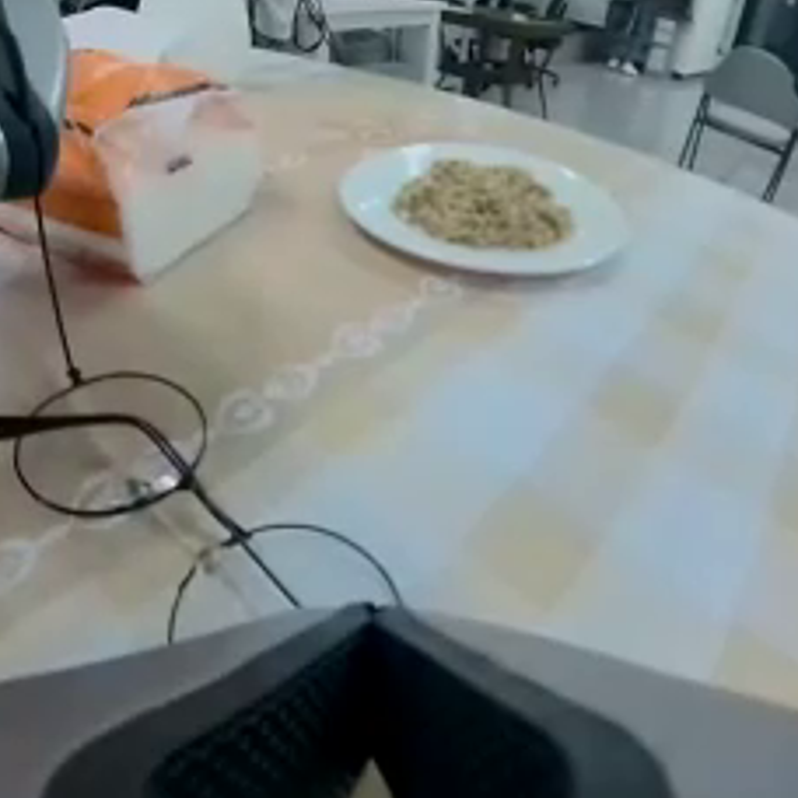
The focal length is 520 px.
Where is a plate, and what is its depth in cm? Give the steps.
Pixel: (386, 173)
Endpoints: (339, 193), (625, 224)
Apparent span = sqrt((625 - 339)^2 + (224 - 193)^2) = 288 px
True span: about 15.3 cm
Depth = focal length * true span / apparent span = 520 * 15.3 / 288 = 27.6 cm
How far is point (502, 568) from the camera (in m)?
0.129
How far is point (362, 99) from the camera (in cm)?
45.0
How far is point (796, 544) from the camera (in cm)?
13.3
